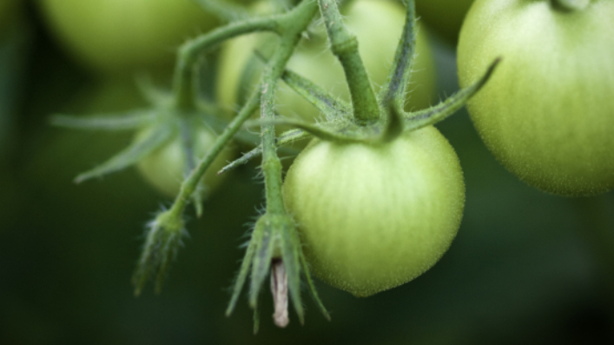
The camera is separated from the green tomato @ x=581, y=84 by 18 cm.
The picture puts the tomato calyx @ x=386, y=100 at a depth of 20 cm.
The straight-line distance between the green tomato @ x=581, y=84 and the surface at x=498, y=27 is 2 cm.
